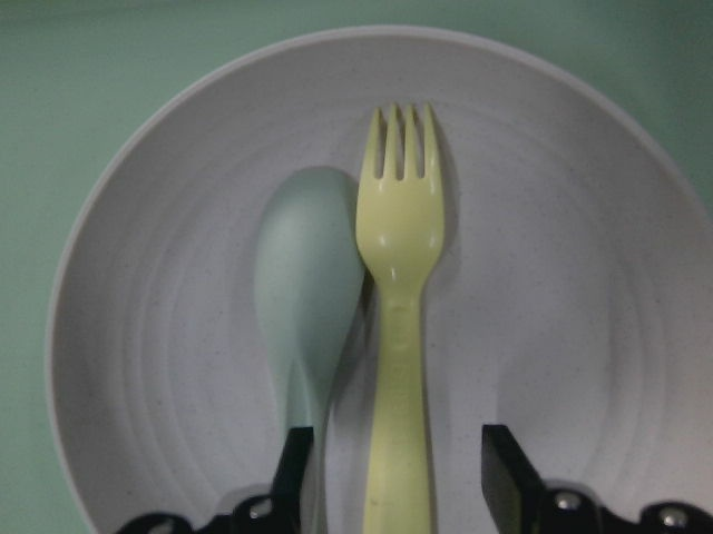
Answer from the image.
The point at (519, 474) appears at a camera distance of 12.5 centimetres.
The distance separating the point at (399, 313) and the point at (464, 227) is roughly 3.4 centimetres.
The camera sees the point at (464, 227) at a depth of 16.3 centimetres.
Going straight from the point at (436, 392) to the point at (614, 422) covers 5.5 centimetres.
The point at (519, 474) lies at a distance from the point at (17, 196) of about 18.4 centimetres.
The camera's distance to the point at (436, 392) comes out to 16.7 centimetres.
